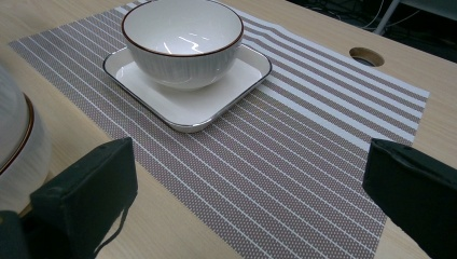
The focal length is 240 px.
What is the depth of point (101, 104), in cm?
24.1
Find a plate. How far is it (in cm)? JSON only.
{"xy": [188, 110], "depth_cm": 24.2}
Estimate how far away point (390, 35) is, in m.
1.755
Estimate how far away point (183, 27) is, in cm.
26.5
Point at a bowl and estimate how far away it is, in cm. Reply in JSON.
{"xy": [158, 24], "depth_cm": 25.5}
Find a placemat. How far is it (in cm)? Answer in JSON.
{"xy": [264, 173], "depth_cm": 20.4}
